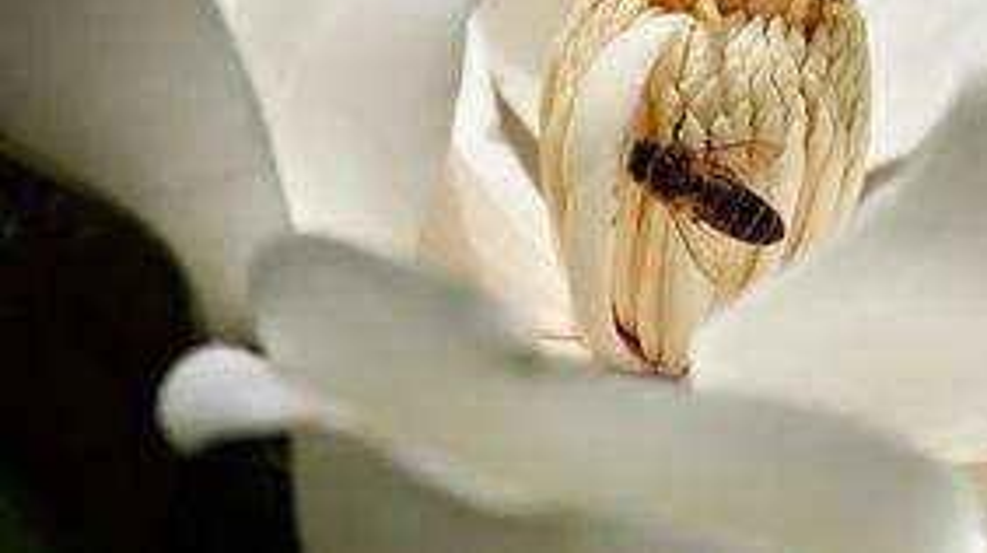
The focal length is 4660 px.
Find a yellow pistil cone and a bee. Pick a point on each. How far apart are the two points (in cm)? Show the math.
Yellow pistil cone: at (726, 61), depth ≈ 33.3 cm
Bee: at (705, 208), depth ≈ 32.4 cm
Difference in the image plane ≈ 1.0 cm
Depth difference = 33.3 − 32.4 = 0.9 cm
Distance = √(difference in the image plane² + depth difference²) = √(1.0² + 0.9²) = 1.3 cm
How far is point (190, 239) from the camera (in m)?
0.302
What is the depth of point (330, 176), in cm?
31.0
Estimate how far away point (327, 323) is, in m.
0.274
